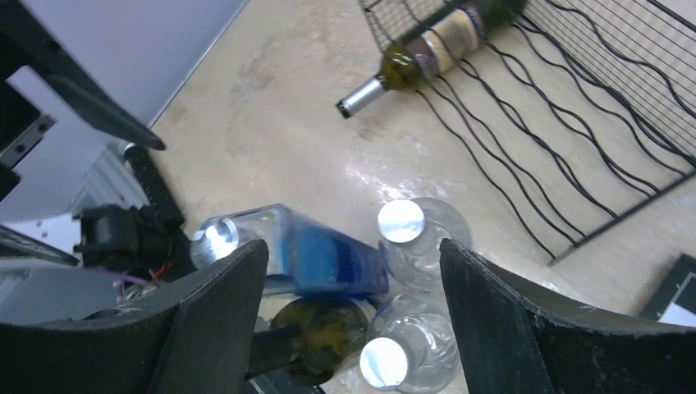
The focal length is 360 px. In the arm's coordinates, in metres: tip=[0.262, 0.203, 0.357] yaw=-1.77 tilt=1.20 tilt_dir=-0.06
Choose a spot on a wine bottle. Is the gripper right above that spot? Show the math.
Wine bottle: at (443, 33)
Going straight down, the gripper lands at: (428, 305)
Error right in the picture: about 0.043 m
Error up in the picture: about 0.340 m
Picture right, in the arm's axes = (cos(yaw), sin(yaw)) = (cos(-1.77), sin(-1.77)) = (-0.198, -0.980)
Picture up, in the arm's axes = (-sin(yaw), cos(yaw)) = (0.980, -0.198)
Move = error right * picture right + error up * picture up = 0.043 * (-0.198, -0.980) + 0.340 * (0.980, -0.198) = (0.325, -0.109) m
New position = tip + move = (0.262, 0.203) + (0.325, -0.109) = (0.587, 0.094) m
Length of the move = sqrt(0.325^2 + (-0.109)^2) = 0.343 m
Lined up (within 0.02 m)? 0.343 >= 0.02, so no
